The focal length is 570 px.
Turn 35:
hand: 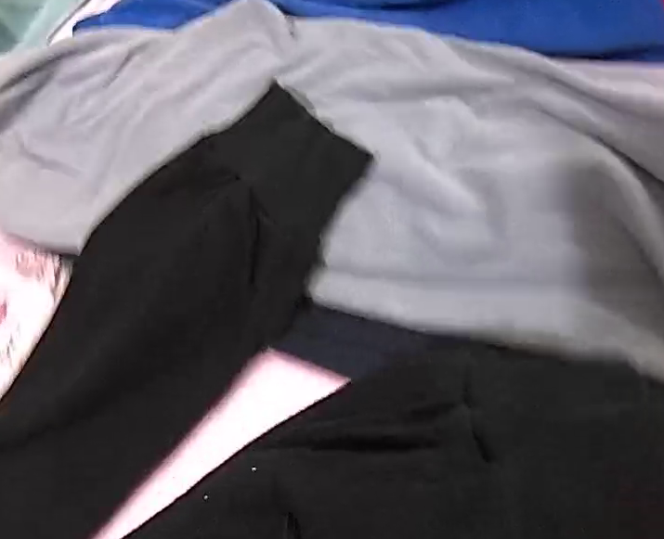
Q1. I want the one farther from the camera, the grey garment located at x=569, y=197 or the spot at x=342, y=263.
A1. The spot at x=342, y=263

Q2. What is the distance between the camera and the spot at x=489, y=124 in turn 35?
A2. ~23.1 centimetres

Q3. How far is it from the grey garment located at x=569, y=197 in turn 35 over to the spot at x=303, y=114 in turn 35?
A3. ~14.1 centimetres

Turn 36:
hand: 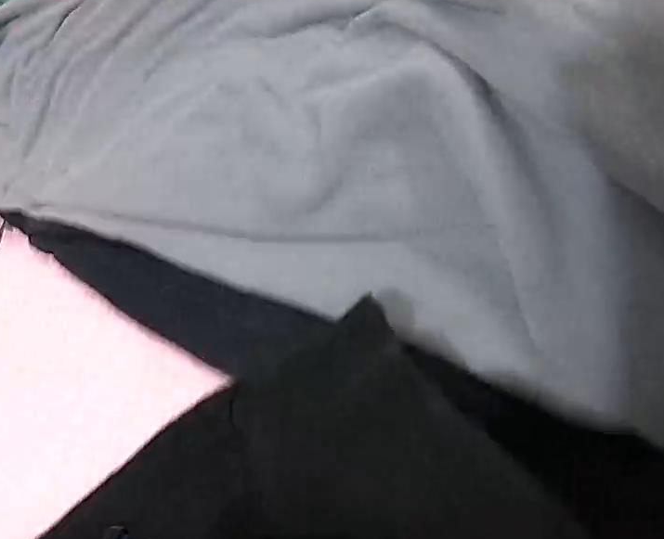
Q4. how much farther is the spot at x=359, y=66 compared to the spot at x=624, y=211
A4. ~8.3 centimetres

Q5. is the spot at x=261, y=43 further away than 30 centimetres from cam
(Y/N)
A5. N

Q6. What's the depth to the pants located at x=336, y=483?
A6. ~13.1 centimetres

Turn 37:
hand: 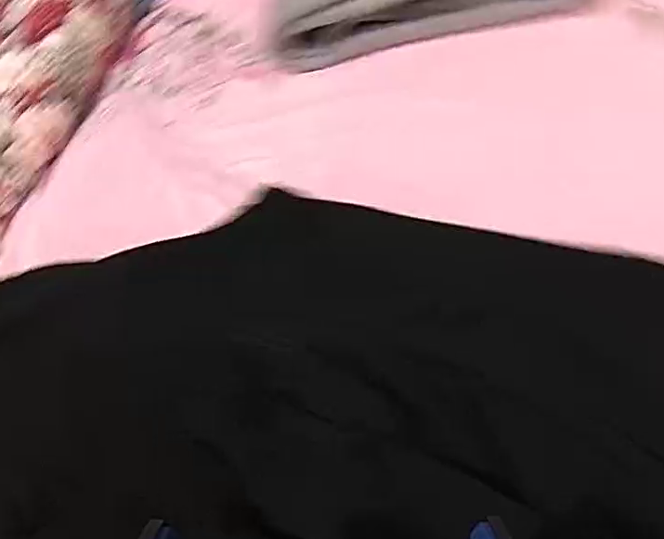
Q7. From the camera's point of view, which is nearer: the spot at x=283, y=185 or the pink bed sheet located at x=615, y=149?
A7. The pink bed sheet located at x=615, y=149

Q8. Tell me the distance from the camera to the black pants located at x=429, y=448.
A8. ~19.4 centimetres

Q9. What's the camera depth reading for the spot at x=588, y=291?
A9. ~20.6 centimetres

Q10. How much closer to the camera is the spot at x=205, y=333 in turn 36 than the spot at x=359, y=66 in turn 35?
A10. 9.2 centimetres

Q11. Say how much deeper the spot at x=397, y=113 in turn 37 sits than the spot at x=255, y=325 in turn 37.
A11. ~7.4 centimetres

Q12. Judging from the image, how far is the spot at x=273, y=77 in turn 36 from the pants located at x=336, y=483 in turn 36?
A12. ~15.0 centimetres

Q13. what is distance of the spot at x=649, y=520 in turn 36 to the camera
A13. ~9.1 centimetres

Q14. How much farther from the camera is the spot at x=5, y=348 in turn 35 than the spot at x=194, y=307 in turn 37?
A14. 8.1 centimetres

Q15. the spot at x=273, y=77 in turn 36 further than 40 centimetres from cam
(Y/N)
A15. N

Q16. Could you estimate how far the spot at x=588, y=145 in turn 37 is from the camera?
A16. ~26.0 centimetres

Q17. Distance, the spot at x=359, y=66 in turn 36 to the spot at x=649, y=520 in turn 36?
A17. ~15.2 centimetres

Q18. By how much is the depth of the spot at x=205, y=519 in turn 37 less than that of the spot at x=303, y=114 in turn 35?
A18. 7.5 centimetres

